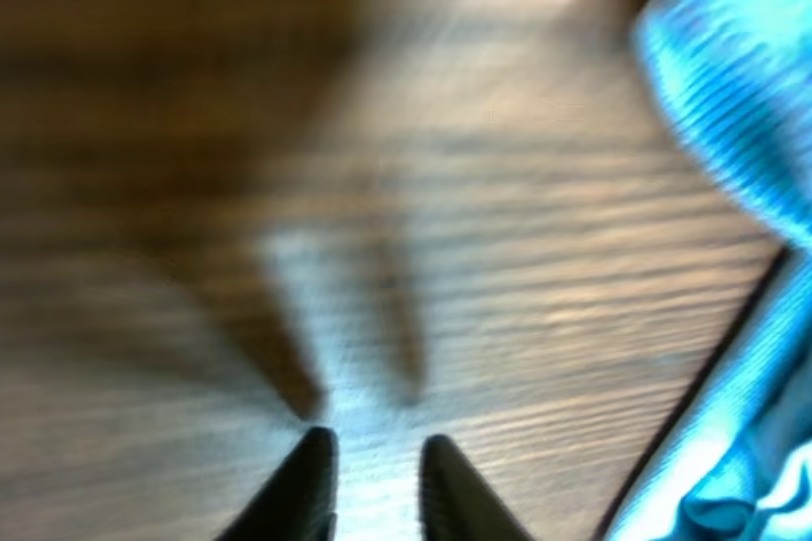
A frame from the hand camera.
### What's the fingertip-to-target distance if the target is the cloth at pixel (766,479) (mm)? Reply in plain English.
The Euclidean distance from the gripper fingertips to the cloth at pixel (766,479) is 105 mm.

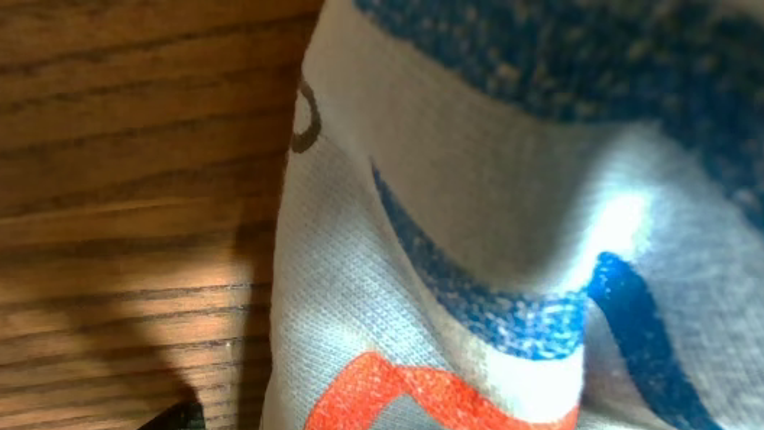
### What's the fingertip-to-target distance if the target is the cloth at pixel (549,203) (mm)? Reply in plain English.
The Euclidean distance from the gripper fingertips to the cloth at pixel (549,203) is 65 mm.

